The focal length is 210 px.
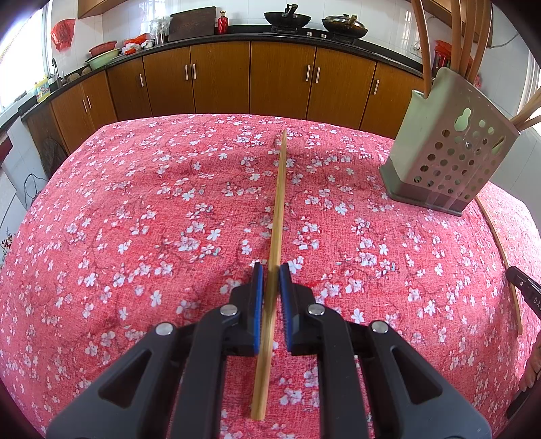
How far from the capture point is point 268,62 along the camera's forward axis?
95.4 cm

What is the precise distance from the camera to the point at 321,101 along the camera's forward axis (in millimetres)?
1118

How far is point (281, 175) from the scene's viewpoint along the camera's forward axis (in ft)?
0.597

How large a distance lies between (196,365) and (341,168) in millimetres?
208

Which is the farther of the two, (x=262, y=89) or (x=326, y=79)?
(x=262, y=89)

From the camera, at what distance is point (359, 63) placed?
875 mm

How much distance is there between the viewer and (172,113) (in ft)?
4.058

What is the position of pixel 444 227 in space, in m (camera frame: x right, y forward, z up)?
(0.187, 0.163, -0.007)

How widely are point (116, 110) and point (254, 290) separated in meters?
1.893

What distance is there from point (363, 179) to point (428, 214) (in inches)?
3.27

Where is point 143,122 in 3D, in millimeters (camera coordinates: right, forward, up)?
(-201, 260, 157)

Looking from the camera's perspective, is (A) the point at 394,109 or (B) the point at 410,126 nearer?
(B) the point at 410,126

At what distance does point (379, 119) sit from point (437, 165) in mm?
1321

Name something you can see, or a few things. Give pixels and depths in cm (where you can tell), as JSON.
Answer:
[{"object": "bamboo chopstick", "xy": [277, 209], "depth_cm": 15.4}, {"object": "grey perforated utensil holder", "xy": [449, 148]}, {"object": "table", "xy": [135, 220], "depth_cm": 14.5}]

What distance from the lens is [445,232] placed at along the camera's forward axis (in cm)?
15.8

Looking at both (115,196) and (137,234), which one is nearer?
(137,234)

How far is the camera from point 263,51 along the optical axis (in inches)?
35.27

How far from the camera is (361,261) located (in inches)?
5.38
